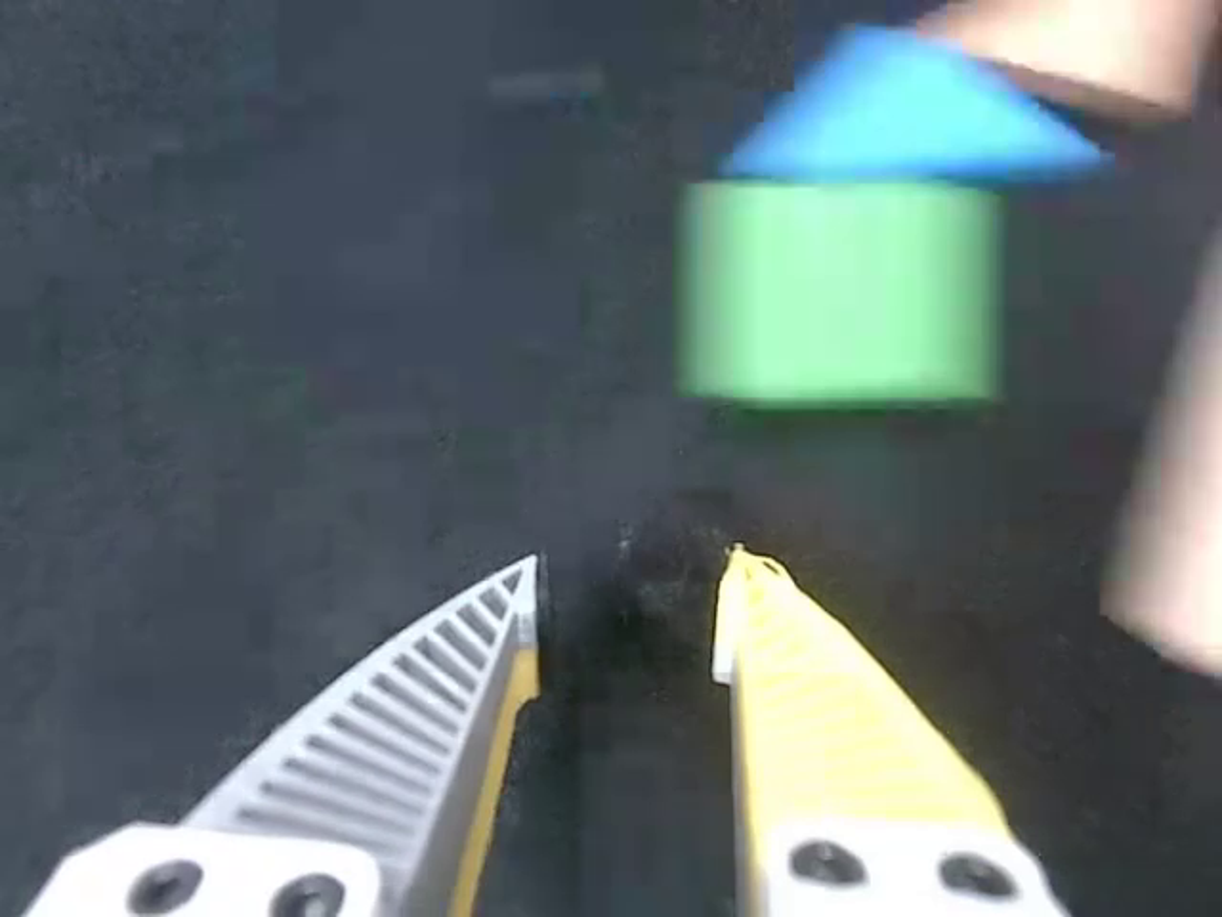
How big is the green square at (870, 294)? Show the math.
True size ~ 5.1 cm
Edge pixels: (683, 293), (996, 296)
Size in pixels = sqrt((996 - 683)**2 + (296 - 293)**2) = 313 px
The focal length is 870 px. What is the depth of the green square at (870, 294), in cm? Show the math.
Depth = focal length * true size / size in pixels = 870 * 5.1 / 313 = 14.2 cm
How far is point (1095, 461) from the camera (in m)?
0.14
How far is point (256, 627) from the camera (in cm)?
13.9
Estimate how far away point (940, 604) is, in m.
0.14
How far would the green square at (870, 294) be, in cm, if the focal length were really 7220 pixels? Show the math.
Depth = focal length * true size / size in pixels = 7220 * 5.1 / 313 = 117.6 cm
